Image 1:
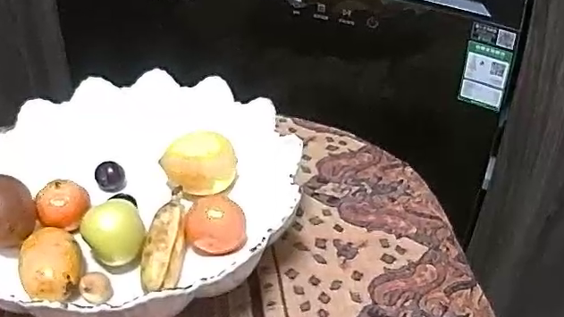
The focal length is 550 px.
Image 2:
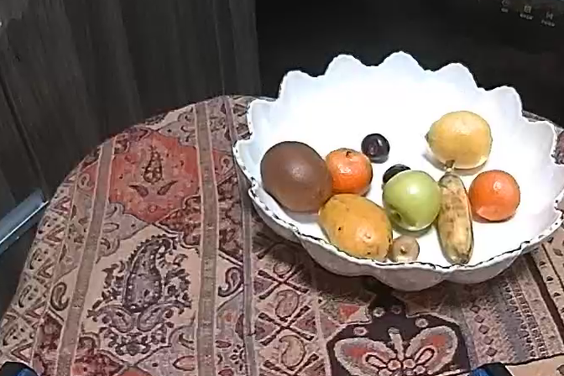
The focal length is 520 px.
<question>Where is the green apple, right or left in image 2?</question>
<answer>right</answer>
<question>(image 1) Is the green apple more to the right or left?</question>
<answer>left</answer>
